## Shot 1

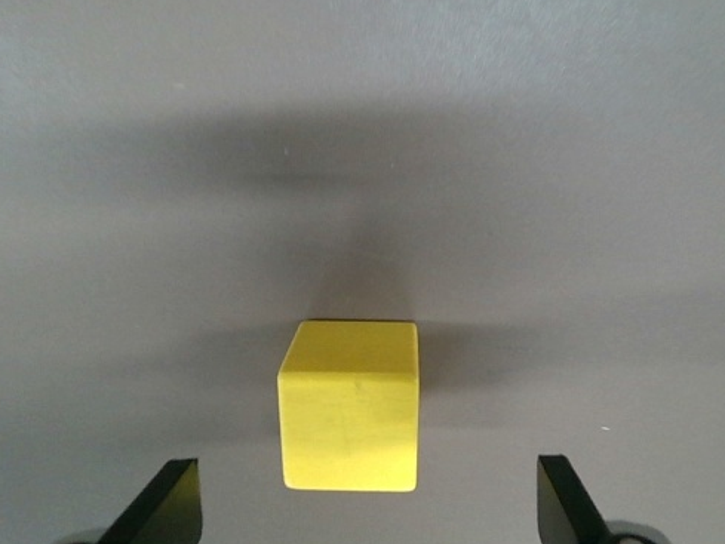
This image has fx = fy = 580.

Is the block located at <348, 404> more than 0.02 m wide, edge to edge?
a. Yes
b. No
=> a
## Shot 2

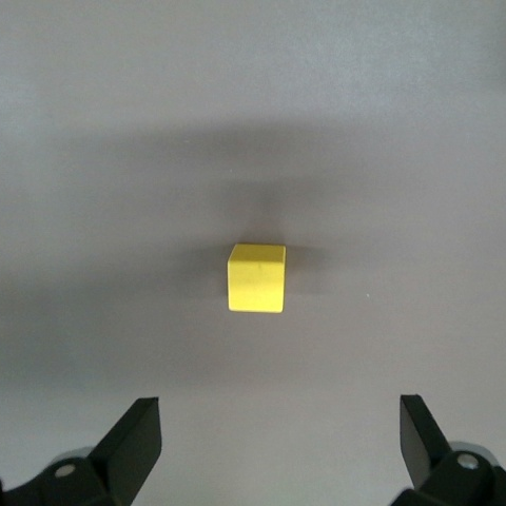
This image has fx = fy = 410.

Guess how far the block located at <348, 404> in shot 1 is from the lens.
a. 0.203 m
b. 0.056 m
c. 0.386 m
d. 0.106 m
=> a
